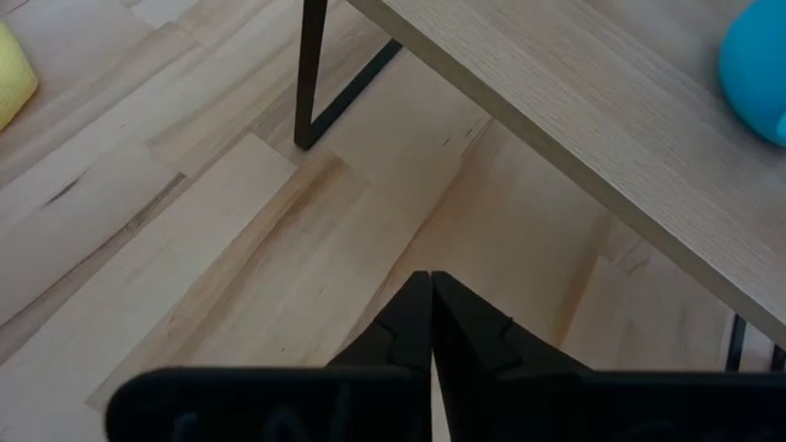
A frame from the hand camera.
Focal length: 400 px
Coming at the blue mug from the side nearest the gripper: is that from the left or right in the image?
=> Left
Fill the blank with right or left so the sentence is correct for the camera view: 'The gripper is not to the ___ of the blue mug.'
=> Right
